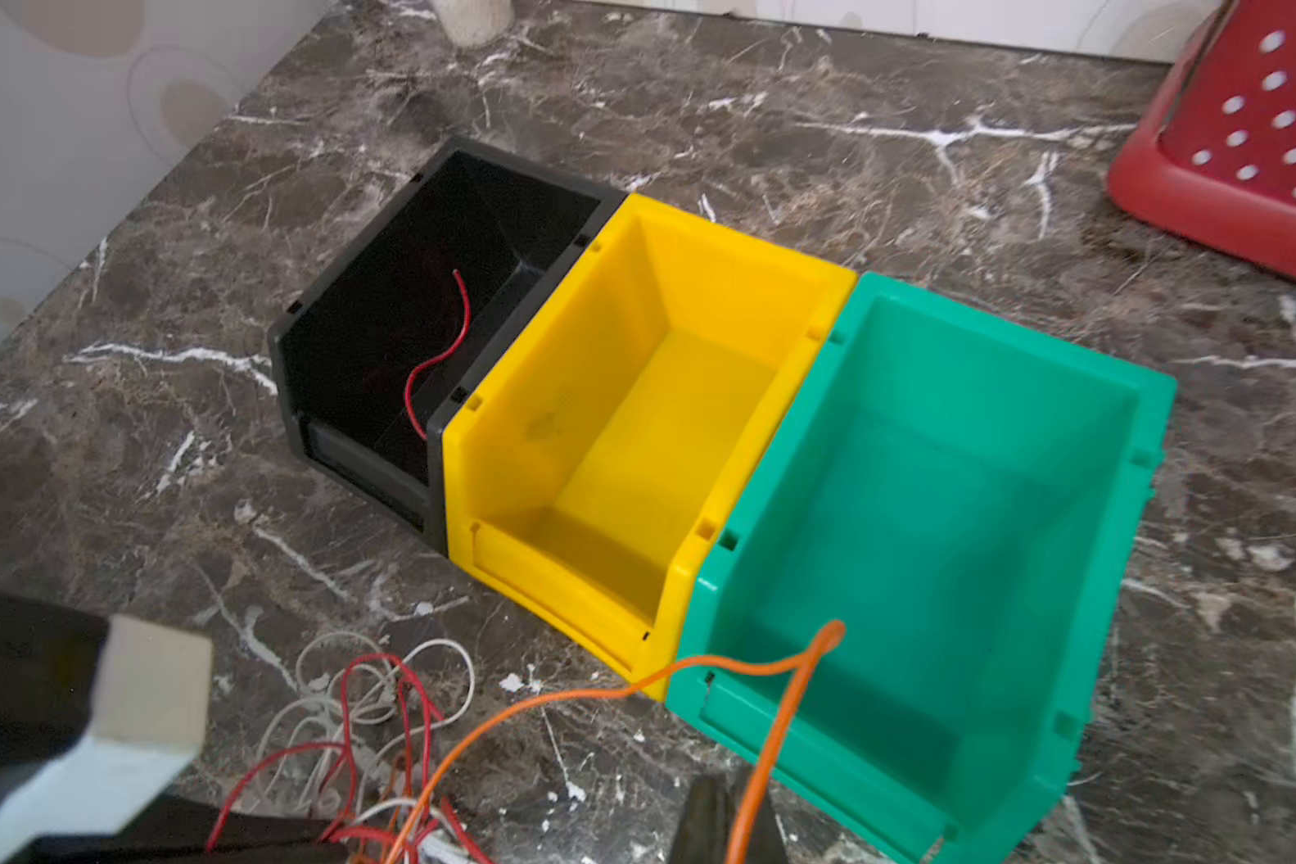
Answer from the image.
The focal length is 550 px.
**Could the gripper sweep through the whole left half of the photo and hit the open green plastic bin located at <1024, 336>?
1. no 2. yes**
1

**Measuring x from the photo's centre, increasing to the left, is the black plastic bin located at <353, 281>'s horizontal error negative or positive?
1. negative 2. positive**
2

